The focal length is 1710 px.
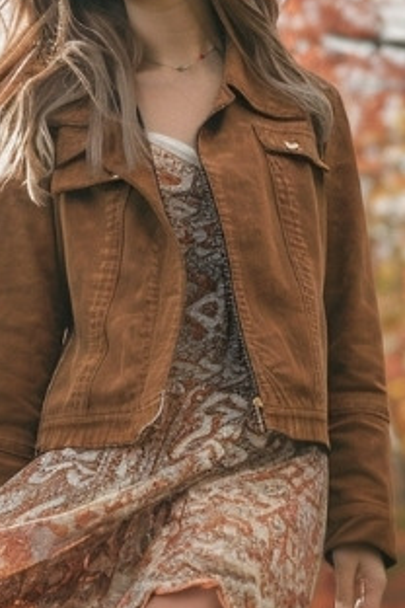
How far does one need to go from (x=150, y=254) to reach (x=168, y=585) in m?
0.62

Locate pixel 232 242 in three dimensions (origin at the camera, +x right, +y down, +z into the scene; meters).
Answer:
(0.05, -0.10, 2.84)

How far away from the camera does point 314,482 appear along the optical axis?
284cm

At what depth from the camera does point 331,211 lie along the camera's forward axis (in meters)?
3.20

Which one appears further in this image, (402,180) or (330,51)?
(402,180)

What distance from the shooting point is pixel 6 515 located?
2.76 m

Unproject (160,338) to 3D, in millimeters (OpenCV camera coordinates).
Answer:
(-68, 55, 2782)

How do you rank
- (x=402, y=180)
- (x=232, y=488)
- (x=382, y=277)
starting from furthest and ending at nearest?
1. (x=382, y=277)
2. (x=402, y=180)
3. (x=232, y=488)

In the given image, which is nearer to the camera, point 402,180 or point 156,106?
point 156,106

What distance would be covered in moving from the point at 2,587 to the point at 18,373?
467 mm

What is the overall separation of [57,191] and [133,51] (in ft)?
1.16

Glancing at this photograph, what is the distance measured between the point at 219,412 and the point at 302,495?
0.63 ft

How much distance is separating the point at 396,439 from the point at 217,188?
11252mm

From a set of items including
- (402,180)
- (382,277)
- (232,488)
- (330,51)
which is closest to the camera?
(232,488)

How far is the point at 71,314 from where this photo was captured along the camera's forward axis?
10.2ft

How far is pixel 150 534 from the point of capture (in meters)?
2.70

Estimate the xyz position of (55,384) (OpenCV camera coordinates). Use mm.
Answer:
(-251, 138, 2915)

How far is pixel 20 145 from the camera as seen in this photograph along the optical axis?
10.1 ft

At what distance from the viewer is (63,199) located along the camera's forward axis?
2984 millimetres

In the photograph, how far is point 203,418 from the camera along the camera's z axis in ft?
9.14

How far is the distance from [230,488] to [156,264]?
0.41 metres

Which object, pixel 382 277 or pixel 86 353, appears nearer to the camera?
pixel 86 353

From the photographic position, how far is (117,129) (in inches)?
117
